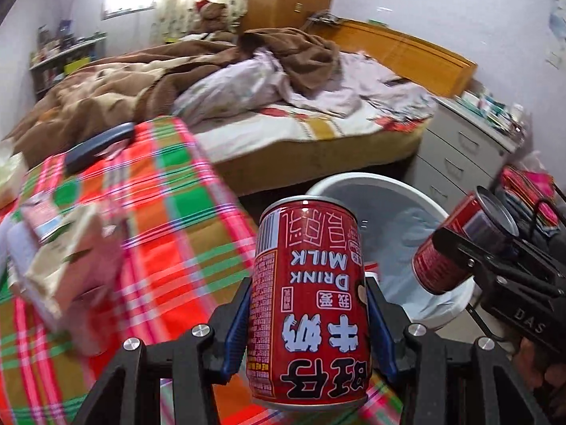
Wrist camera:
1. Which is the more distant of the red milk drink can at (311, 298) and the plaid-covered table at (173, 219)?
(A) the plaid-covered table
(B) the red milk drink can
A
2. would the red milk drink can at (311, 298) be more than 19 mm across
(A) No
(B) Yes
B
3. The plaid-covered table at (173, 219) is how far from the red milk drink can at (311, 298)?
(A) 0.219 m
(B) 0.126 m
A
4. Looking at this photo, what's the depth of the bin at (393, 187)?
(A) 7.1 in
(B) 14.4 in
B
